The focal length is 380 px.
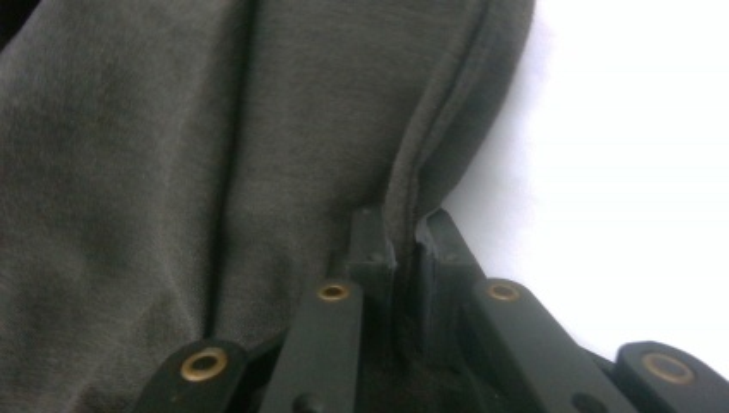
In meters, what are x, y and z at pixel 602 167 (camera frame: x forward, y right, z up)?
(0.120, 0.077, 0.012)

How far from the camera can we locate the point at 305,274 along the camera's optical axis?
0.120 meters

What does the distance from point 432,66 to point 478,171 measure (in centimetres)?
3.5

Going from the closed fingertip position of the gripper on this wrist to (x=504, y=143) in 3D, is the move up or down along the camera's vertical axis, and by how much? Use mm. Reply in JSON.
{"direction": "up", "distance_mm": 27}

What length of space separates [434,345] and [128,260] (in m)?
0.128

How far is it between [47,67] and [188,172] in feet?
0.265

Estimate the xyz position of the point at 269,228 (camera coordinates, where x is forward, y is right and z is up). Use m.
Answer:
(0.126, -0.032, -0.007)

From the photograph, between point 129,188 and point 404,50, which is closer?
point 404,50

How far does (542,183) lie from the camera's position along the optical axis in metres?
0.126

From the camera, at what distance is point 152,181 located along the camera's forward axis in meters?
0.145

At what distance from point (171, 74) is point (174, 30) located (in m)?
0.017

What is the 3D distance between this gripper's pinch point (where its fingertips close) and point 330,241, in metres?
0.020

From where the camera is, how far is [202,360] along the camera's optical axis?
0.199 feet

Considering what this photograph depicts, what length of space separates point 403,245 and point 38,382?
17.1cm

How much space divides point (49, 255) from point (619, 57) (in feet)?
0.751

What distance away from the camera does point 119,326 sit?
0.146 metres

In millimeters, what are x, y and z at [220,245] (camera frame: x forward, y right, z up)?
(134, -51, -14)

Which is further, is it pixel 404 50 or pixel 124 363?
pixel 124 363

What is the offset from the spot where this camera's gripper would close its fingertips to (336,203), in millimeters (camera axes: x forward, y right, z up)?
(5, -18, 7)

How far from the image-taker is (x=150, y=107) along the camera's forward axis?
0.146 m

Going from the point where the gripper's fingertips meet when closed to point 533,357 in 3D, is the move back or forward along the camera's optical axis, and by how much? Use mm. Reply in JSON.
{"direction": "back", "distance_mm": 57}

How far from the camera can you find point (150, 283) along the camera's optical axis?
14.3 cm

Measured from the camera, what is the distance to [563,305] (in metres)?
0.119

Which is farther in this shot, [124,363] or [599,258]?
[124,363]

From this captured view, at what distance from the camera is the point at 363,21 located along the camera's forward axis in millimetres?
119
